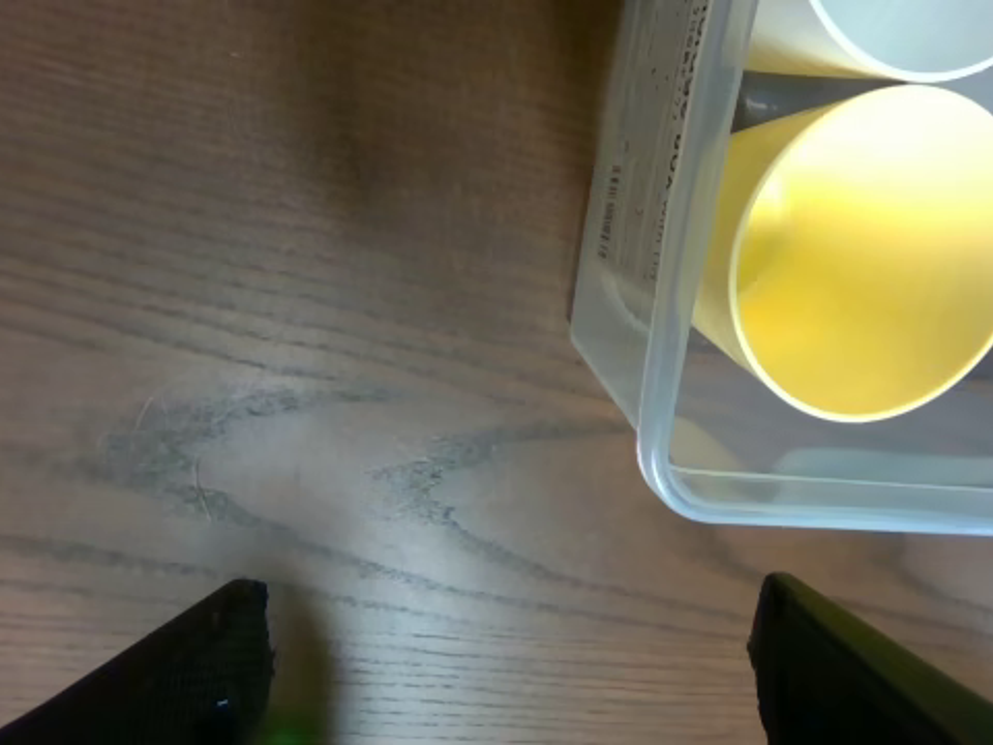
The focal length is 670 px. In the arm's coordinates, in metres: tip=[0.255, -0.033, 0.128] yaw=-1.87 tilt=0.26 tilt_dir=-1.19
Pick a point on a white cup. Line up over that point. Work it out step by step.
White cup: at (909, 40)
Spot straight below the gripper: (411, 352)
Gap right in the image ≈ 0.100 m
Gap up in the image ≈ 0.087 m
Image right, in the arm's axes = (cos(yaw), sin(yaw)) = (cos(-1.87), sin(-1.87)) = (-0.295, -0.956)
Image up, in the arm's axes = (-sin(yaw), cos(yaw)) = (0.956, -0.295)
Move = gap right × image right + gap up × image up = 0.100 × (-0.295, -0.956) + 0.087 × (0.956, -0.295) = (0.054, -0.121) m
Target = tip + move = (0.255, -0.033) + (0.054, -0.121) = (0.309, -0.154) m
Length of the move = √(0.054² + (-0.121)²) = 0.133 m
Lined up already (within 0.02 m)? 0.133 ≥ 0.02, so no
